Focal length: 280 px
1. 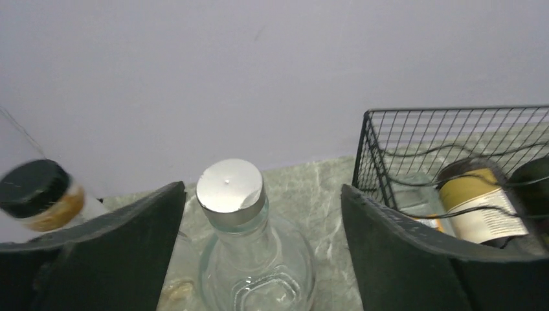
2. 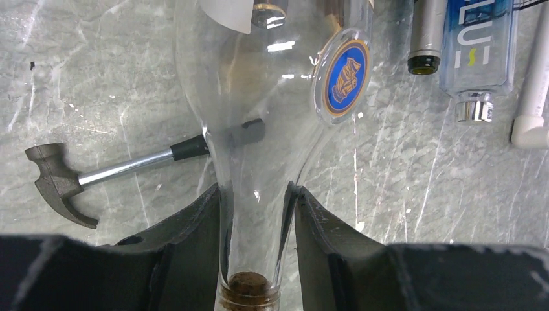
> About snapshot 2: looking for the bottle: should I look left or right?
right
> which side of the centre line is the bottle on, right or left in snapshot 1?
left
